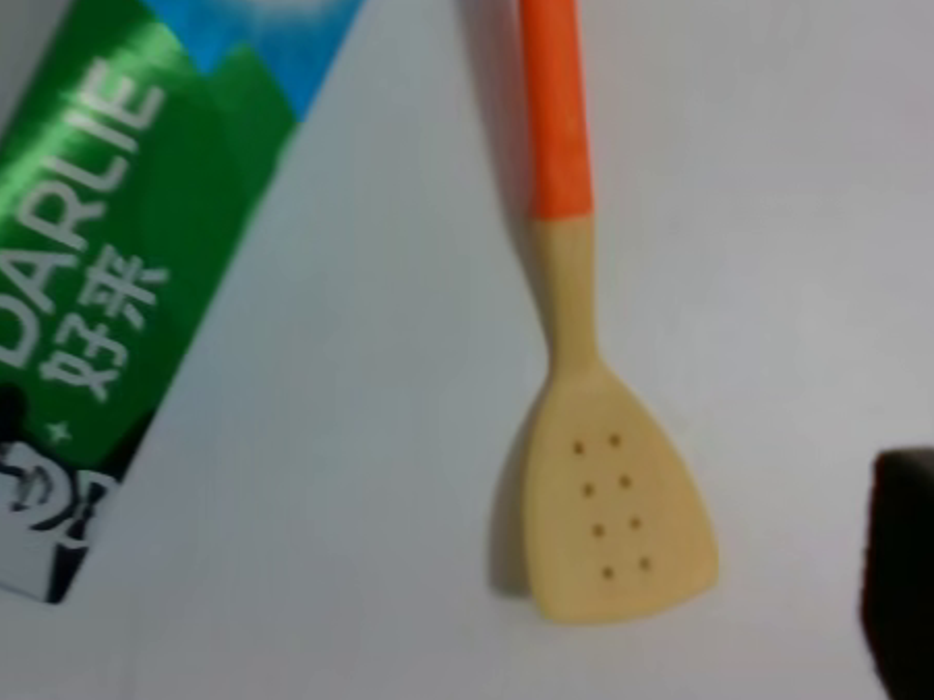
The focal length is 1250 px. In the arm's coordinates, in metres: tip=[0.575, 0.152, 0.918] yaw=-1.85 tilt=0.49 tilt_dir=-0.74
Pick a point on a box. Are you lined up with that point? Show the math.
Box: at (156, 119)
Where the gripper would land: (171, 376)
Error right in the picture ≈ -0.008 m
Error up in the picture ≈ 0.056 m
Picture right, in the arm's axes = (cos(yaw), sin(yaw)) = (cos(-1.85), sin(-1.85)) = (-0.276, -0.961)
Picture up, in the arm's axes = (-sin(yaw), cos(yaw)) = (0.961, -0.276)
Move = error right · picture right + error up · picture up = -0.008 · (-0.276, -0.961) + 0.056 · (0.961, -0.276) = (0.056, -0.008) m
Goal = tip + move = (0.575, 0.152) + (0.056, -0.008) = (0.631, 0.144) m
Length of the move = √(0.056² + (-0.008)²) = 0.057 m
Lined up (within 0.02 m)? 0.057 ≥ 0.02, so no
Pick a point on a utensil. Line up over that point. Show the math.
Utensil: at (572, 303)
Where the gripper would land: (171, 376)
Error right in the picture ≈ 0.097 m
Error up in the picture ≈ 0.016 m
Picture right, in the arm's axes = (cos(yaw), sin(yaw)) = (cos(-1.85), sin(-1.85)) = (-0.276, -0.961)
Picture up, in the arm's axes = (-sin(yaw), cos(yaw)) = (0.961, -0.276)
Move = error right · picture right + error up · picture up = 0.097 · (-0.276, -0.961) + 0.016 · (0.961, -0.276) = (-0.011, -0.098) m
Goal = tip + move = (0.575, 0.152) + (-0.011, -0.098) = (0.564, 0.054) m
Length of the move = √((-0.011)² + (-0.098)²) = 0.099 m
Lined up already (within 0.02 m)? 0.099 ≥ 0.02, so no
